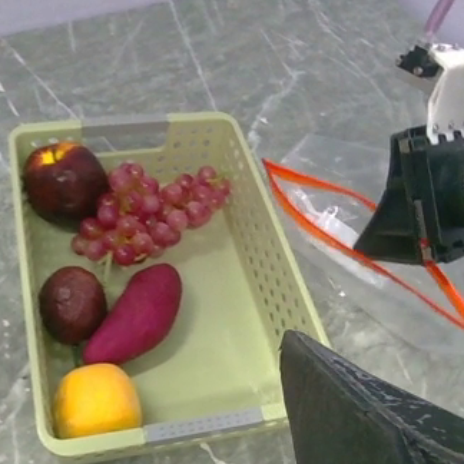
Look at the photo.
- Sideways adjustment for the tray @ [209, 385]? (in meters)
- Should be 0.041 meters to the right.
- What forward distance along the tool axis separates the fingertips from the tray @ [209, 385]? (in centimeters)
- Around 14.7 centimeters forward.
